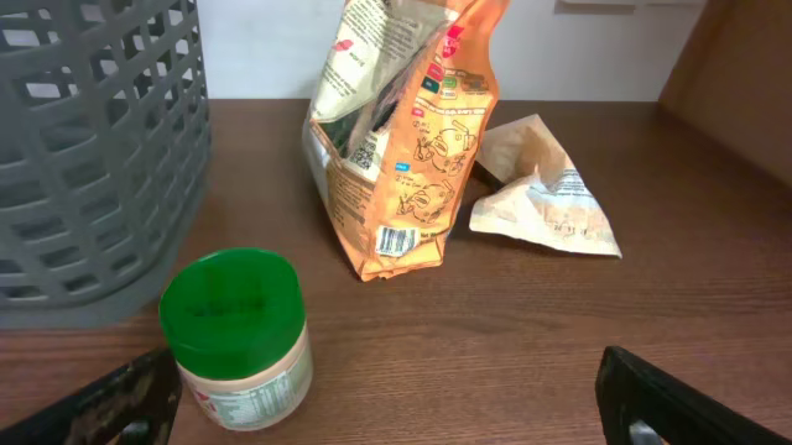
Question: I need to know which of the green-lidded jar and the orange snack bag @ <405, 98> is closer to the gripper fingertips.
Answer: The green-lidded jar.

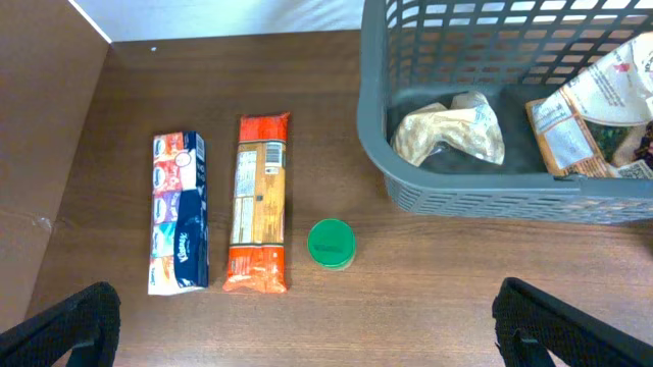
Question: I need to know which of the snack bag @ <255, 273> and the green-lidded jar is closer to the gripper fingertips.
Answer: The green-lidded jar.

